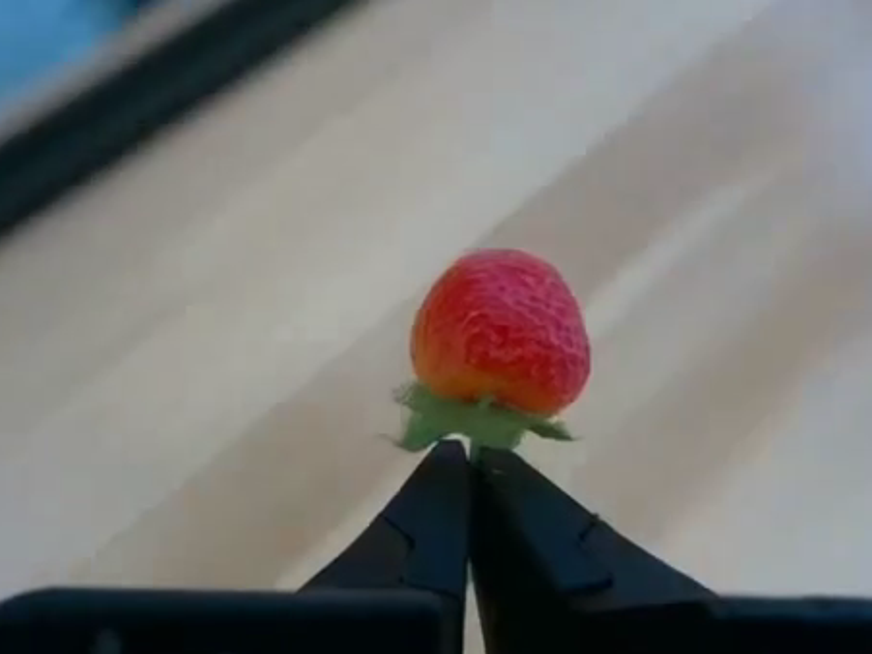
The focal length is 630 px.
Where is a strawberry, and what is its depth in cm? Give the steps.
Location: (497, 339)
Opposite edges: (410, 344), (589, 364)
Apparent size = sqrt((589 - 410)**2 + (364 - 344)**2) = 180 px
Real size ~ 3.2 cm
Depth = focal length * real size / apparent size = 630 * 3.2 / 180 = 11.2 cm
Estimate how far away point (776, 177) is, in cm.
27.9
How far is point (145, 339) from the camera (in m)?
0.213
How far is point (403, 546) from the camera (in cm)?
6.6
